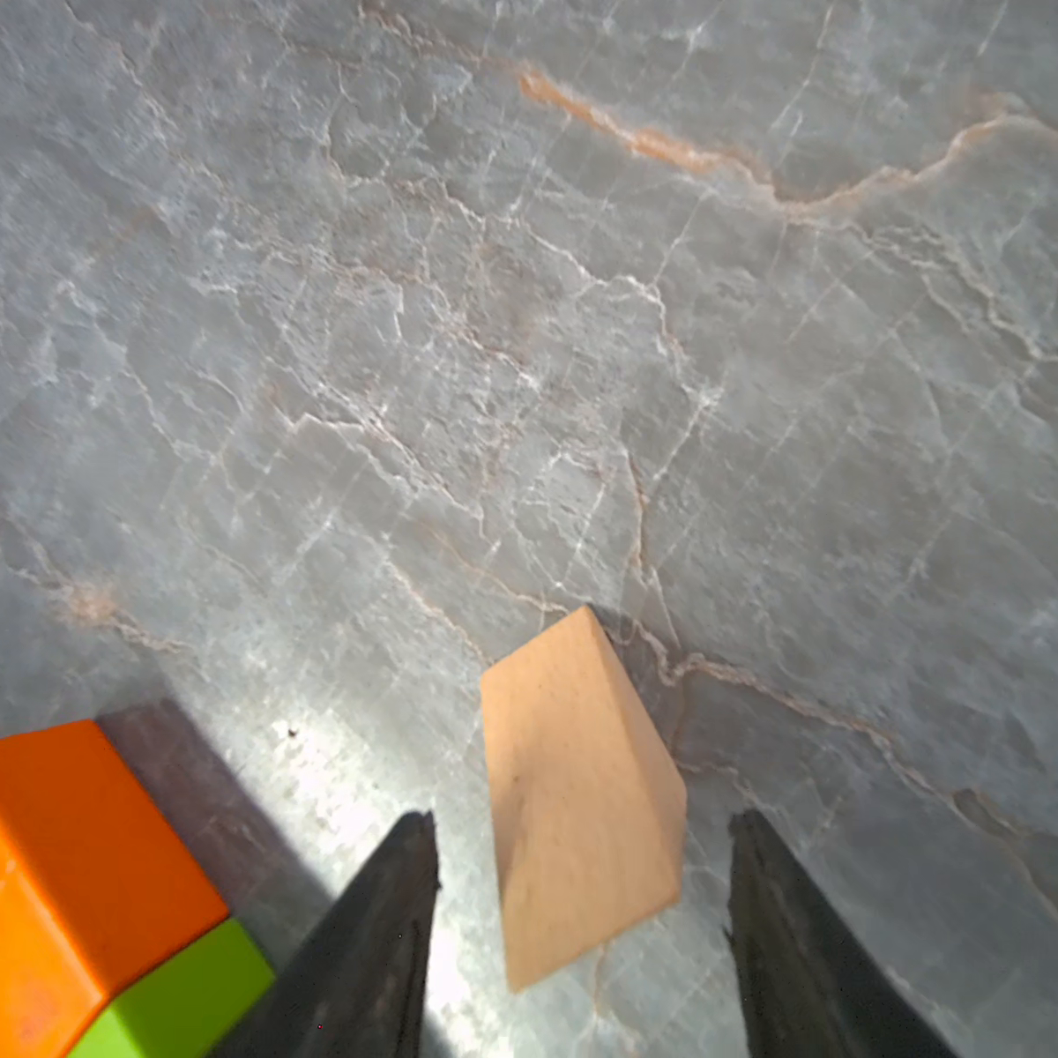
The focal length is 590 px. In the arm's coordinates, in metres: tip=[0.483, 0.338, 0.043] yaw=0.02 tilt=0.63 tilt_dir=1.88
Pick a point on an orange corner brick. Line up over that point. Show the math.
Orange corner brick: at (43, 875)
Spot straight below the gripper: (603, 798)
Offset right in the picture ≈ -0.109 m
Offset up in the picture ≈ -0.014 m
Picture right, in the arm's axes = (cos(yaw), sin(yaw)) = (cos(0.02), sin(0.02)) = (1.000, 0.020)
Picture up, in the arm's axes = (-sin(yaw), cos(yaw)) = (-0.020, 1.000)
Move = offset right × picture right + offset up × picture up = -0.109 × (1.000, 0.020) + (-0.014) × (-0.020, 1.000) = (-0.109, -0.016) m
Goal = tip + move = (0.483, 0.338) + (-0.109, -0.016) = (0.374, 0.322) m
Length of the move = √((-0.109)² + (-0.016)²) = 0.110 m
Lined up to begin with (within 0.02 m)? 0.110 ≥ 0.02, so no
